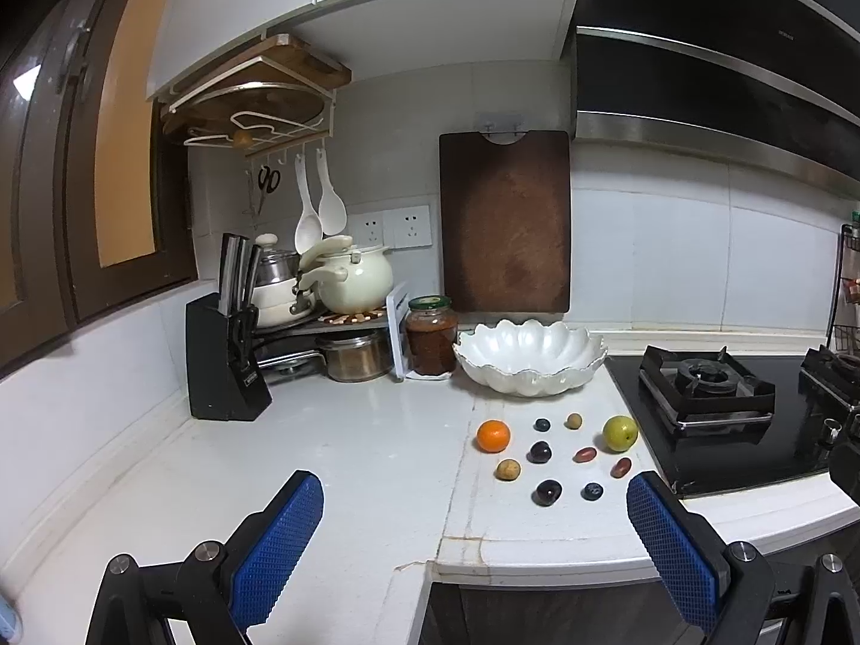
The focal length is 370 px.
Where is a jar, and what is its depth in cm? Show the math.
Position in the image: (431, 336)
Edges: (407, 337), (455, 337)
Size in the image = 455 − 407 = 48 px
Physical size ≈ 9.3 cm
Distance = focal length × physical size / size in the image = 370 × 9.3 / 48 = 71.7 cm
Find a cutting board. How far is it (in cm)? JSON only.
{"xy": [506, 225], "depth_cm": 71.7}
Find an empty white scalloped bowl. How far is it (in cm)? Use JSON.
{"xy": [530, 360], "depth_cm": 76.2}
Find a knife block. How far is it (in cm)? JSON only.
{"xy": [224, 357], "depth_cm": 52.7}
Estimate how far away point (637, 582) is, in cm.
31.5
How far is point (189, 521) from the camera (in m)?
0.338
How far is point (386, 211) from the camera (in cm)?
75.0
